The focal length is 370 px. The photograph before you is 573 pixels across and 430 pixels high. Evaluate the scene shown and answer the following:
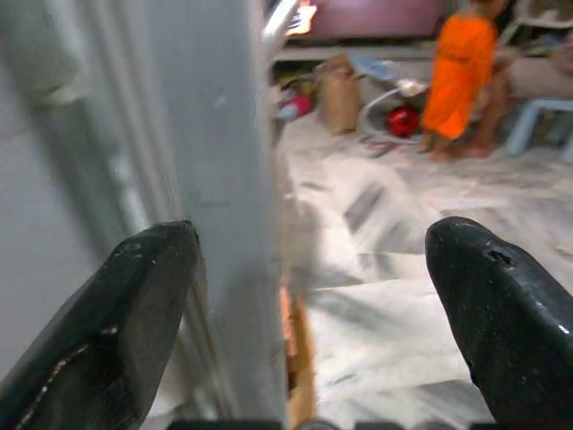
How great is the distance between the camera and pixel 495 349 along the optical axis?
69mm

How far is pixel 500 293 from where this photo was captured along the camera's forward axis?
0.224 ft

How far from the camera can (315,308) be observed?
3.313 feet

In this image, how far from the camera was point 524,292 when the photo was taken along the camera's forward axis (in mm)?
64

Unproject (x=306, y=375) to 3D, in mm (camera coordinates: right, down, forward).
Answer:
(42, 376, 849)

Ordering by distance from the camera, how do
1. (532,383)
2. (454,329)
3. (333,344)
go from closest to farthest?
(532,383), (454,329), (333,344)

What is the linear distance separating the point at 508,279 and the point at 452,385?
0.947 m

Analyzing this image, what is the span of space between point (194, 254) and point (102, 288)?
4.0 cm

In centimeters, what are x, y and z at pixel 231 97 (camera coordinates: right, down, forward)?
(-1.6, -3.2, 9.9)

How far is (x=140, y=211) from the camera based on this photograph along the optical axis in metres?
0.115

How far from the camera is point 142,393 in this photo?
0.070m

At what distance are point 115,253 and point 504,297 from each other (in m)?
0.077

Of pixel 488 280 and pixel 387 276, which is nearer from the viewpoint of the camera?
pixel 488 280

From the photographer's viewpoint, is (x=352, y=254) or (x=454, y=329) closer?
(x=454, y=329)

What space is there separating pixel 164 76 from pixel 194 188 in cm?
3.4

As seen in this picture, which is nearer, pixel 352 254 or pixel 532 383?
pixel 532 383

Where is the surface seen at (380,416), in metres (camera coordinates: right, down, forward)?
(0.205, 0.448, 0.806)

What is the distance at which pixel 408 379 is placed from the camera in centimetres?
86.6

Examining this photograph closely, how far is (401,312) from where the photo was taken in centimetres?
100.2

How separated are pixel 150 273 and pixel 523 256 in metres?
0.073

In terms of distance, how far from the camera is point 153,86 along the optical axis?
9.4 centimetres

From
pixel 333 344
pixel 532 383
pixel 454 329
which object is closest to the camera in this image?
pixel 532 383

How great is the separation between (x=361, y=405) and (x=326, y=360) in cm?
12.7
